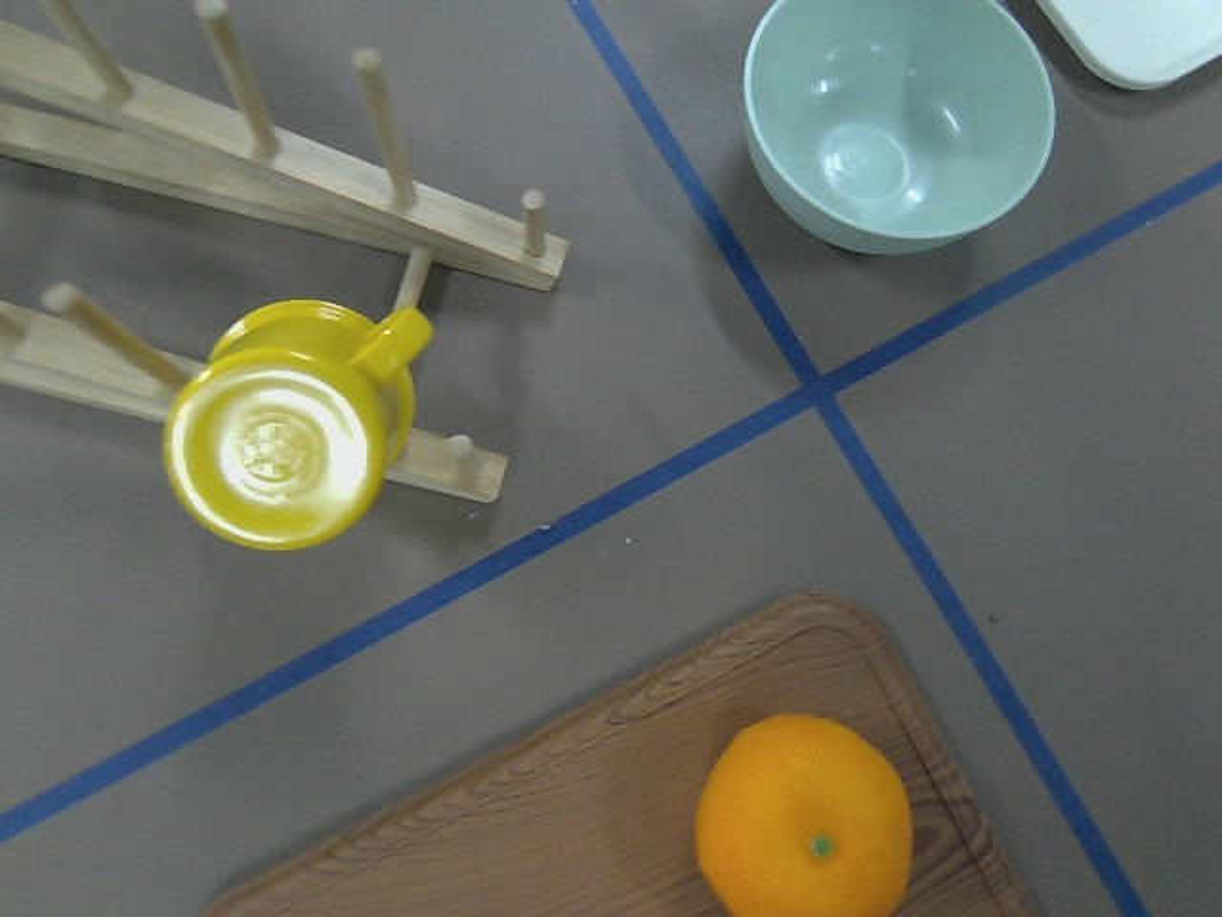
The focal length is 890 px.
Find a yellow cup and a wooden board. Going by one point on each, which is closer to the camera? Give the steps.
Yellow cup: pixel (287, 434), depth ≈ 27.2 cm
Wooden board: pixel (569, 822), depth ≈ 33.7 cm
Depths: 27.2 < 33.7
Answer: yellow cup
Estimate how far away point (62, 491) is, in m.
0.367
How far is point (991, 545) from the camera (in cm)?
38.7
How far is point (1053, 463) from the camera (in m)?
0.398
